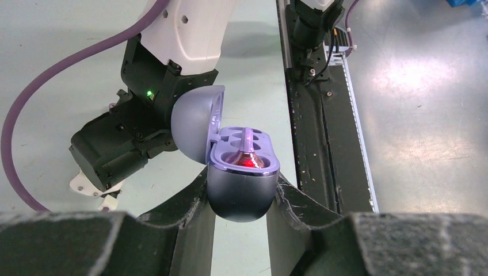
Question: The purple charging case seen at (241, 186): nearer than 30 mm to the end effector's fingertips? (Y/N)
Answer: N

